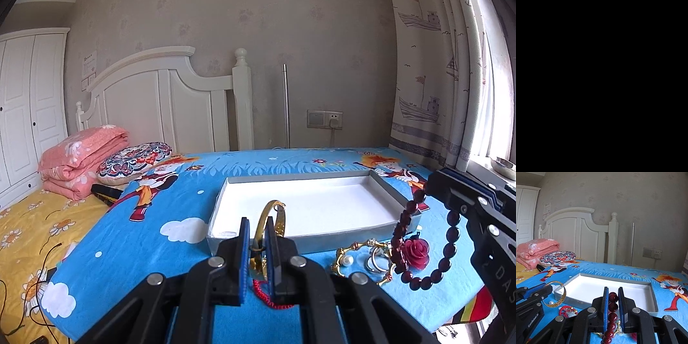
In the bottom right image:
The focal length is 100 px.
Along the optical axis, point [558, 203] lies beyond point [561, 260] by 54.3 cm.
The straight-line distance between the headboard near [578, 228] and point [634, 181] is 81.2 cm.
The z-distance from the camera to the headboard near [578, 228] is 115.6 cm.
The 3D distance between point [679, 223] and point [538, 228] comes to 214.1 cm.
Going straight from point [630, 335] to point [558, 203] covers 176.5 cm.
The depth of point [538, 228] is 165.5 cm.
